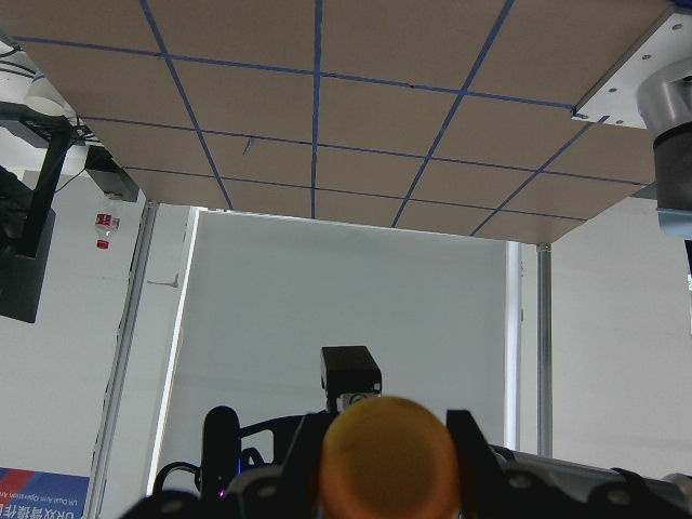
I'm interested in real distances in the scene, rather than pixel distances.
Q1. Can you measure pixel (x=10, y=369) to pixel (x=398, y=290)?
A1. Measured in 3D, the distance from pixel (x=10, y=369) to pixel (x=398, y=290) is 1.83 metres.

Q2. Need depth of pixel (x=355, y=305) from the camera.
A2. Along the camera's viewing axis, pixel (x=355, y=305) is 2.36 metres out.

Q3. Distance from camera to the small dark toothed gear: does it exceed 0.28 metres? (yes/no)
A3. I can't tell, because I don't see any small dark toothed gear.

